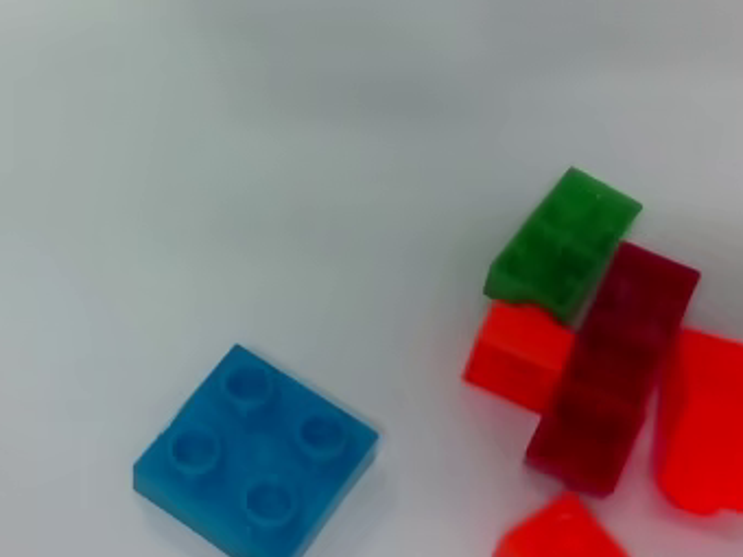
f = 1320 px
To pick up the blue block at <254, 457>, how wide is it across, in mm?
32 mm

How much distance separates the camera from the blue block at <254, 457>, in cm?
23.0 cm

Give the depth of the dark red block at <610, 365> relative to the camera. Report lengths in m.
0.239 m

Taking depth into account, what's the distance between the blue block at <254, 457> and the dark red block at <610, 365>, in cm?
6.7 cm

